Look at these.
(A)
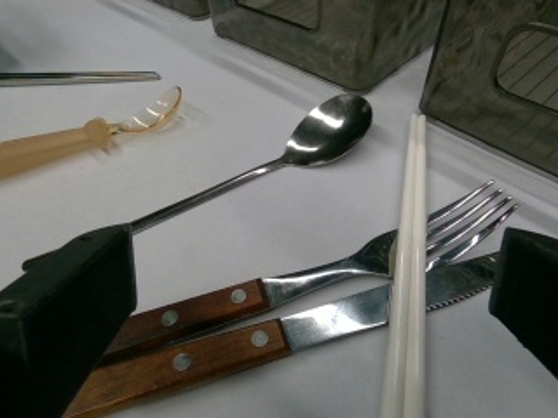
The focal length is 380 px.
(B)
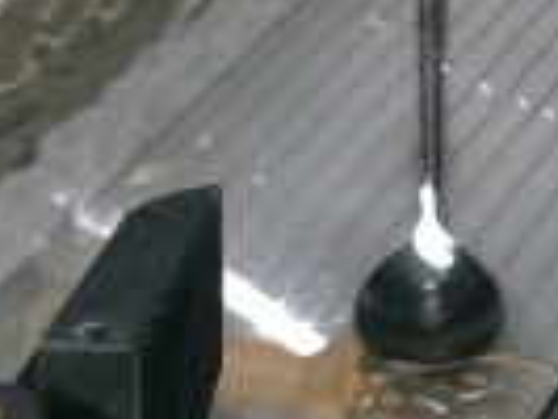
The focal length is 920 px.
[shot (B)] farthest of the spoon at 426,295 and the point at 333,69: The point at 333,69.
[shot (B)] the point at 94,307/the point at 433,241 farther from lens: The point at 433,241.
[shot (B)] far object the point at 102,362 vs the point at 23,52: The point at 23,52.
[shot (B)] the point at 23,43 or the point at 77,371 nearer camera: The point at 77,371.
